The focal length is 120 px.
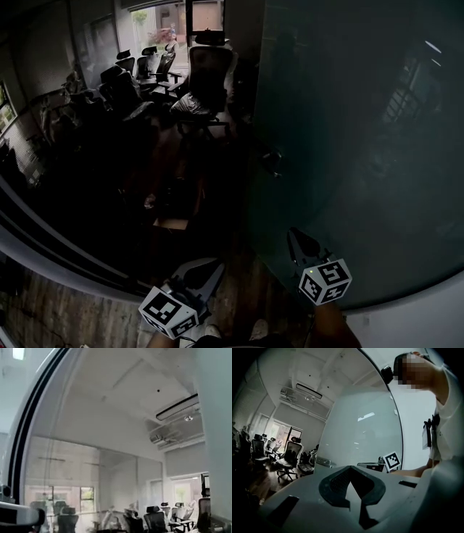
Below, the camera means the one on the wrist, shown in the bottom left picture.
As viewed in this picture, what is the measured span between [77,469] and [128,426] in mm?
1829

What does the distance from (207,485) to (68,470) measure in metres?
3.730

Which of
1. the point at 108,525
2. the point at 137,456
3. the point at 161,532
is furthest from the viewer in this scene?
the point at 137,456

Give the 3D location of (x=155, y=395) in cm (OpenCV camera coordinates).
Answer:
(90.2, -118.0, 298.6)

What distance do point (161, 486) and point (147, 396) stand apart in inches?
112.53

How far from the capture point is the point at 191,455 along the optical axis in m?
3.154

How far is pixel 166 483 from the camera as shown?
361.3 centimetres

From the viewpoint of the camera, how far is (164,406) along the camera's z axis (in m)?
3.205

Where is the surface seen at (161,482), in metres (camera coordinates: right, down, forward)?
(1.519, 1.391, 3.724)

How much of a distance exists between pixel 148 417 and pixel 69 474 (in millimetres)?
2673

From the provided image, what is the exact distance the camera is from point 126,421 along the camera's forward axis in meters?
3.714

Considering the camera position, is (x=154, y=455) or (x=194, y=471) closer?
(x=194, y=471)

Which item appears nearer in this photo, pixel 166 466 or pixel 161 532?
pixel 161 532

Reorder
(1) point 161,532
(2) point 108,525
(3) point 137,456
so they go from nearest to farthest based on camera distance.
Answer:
(1) point 161,532 < (2) point 108,525 < (3) point 137,456

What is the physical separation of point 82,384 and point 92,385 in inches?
9.97

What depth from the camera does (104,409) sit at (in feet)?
11.501

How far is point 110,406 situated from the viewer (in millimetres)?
3610

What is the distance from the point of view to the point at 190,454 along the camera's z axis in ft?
10.456

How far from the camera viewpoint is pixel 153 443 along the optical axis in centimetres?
393.9

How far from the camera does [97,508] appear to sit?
2.677 metres

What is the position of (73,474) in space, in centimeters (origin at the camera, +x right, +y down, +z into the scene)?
(-98.8, 71.3, 276.3)

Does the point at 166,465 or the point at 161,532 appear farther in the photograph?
the point at 166,465

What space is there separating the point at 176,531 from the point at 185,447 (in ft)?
8.411
